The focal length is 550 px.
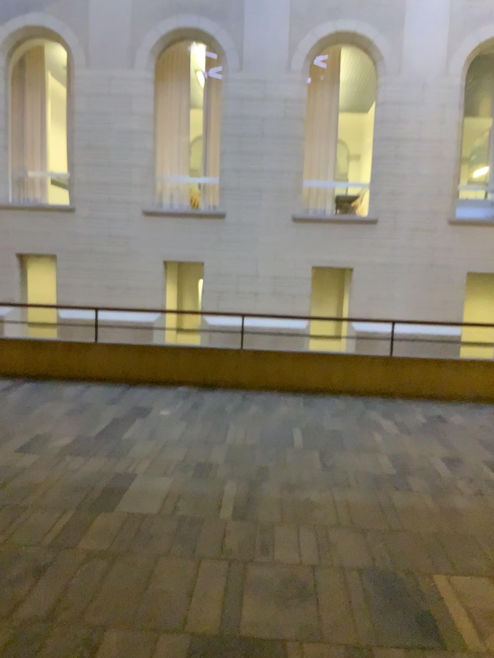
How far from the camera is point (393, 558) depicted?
292 centimetres

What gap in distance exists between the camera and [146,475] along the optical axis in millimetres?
3865

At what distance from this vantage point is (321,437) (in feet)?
16.0

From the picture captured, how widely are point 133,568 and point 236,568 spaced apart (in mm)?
510

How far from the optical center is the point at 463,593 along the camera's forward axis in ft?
8.64

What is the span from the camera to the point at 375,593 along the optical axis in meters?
2.59

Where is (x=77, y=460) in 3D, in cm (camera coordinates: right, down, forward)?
(-125, 103, 409)

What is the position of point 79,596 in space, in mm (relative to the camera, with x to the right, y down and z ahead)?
(-751, 1241, 2488)

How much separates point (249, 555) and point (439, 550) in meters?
1.06

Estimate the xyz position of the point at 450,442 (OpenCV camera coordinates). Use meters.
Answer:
(1.79, 1.05, 4.82)

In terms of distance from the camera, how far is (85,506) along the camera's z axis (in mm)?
3346

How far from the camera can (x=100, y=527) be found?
3105 mm

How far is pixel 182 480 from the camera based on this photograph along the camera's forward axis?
150 inches

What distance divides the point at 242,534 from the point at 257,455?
1287 mm

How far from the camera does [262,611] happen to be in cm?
243
